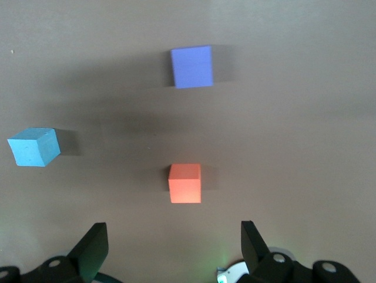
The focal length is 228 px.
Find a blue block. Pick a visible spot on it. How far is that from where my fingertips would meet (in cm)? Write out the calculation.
Where the fingertips would meet: pixel (174, 225), depth ≈ 16.4 cm
Blue block: pixel (34, 147), depth ≈ 43.5 cm
Forward = object depth − fingertip depth = 43.5 − 16.4 = 27.1 cm
Right of the fingertips ≈ -28.9 cm
Down from the fingertips ≈ -5.1 cm
Straight-line distance = √(forward² + right² + down²) = √(27.1² + (-28.9)² + (-5.1)²) = 39.9 cm
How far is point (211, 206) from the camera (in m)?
0.55
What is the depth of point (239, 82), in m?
0.41
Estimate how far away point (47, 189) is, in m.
0.56
